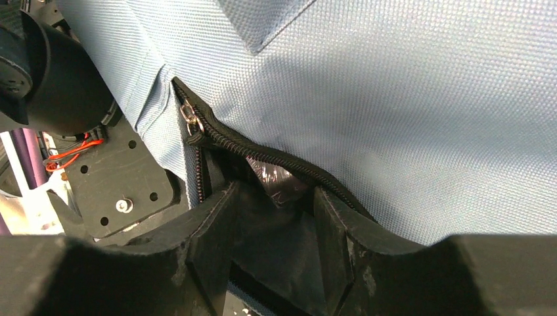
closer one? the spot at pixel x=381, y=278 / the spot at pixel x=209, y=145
the spot at pixel x=381, y=278
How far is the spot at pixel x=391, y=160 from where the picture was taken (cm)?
12.5 cm
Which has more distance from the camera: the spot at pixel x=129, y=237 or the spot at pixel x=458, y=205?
the spot at pixel x=129, y=237
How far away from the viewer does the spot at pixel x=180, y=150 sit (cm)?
13.7 cm
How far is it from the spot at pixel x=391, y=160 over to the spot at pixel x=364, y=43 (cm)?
5.3 cm
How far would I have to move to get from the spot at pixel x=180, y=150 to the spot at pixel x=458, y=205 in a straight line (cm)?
13.0 cm
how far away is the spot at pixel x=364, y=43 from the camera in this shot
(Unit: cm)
9.7 cm
